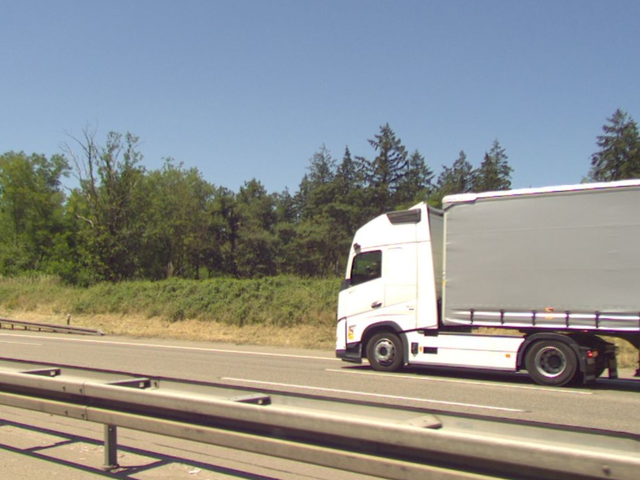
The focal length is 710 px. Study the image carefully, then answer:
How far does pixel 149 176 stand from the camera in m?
77.4

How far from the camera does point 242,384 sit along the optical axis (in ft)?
41.5

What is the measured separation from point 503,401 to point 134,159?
64.3 metres

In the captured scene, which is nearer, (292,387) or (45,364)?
(292,387)

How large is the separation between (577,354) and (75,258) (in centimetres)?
6237

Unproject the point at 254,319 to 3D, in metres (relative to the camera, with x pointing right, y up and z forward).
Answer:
(-2.90, -3.41, 30.95)

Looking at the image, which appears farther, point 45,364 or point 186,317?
point 186,317

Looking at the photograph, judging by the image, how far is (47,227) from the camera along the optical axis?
66.3m

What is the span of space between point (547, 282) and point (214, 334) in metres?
18.8

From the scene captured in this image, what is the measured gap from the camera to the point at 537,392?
42.9ft

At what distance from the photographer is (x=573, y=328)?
49.9 feet

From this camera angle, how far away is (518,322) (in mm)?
15330

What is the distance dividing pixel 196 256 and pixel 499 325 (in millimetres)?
63217

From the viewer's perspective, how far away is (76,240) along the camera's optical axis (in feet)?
238

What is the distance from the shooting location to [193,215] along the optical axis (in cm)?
6910

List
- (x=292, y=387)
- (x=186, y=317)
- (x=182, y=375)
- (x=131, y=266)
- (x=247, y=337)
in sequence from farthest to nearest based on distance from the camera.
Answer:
1. (x=131, y=266)
2. (x=186, y=317)
3. (x=247, y=337)
4. (x=182, y=375)
5. (x=292, y=387)

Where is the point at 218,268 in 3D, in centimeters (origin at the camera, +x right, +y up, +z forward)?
(-1151, -314, 7873)

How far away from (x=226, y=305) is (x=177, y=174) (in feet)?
129

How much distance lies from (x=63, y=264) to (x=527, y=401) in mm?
57327

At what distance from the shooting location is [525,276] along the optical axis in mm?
15463

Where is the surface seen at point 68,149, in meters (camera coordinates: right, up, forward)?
(-24.26, 8.55, 66.06)

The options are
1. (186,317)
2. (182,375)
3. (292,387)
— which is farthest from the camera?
(186,317)
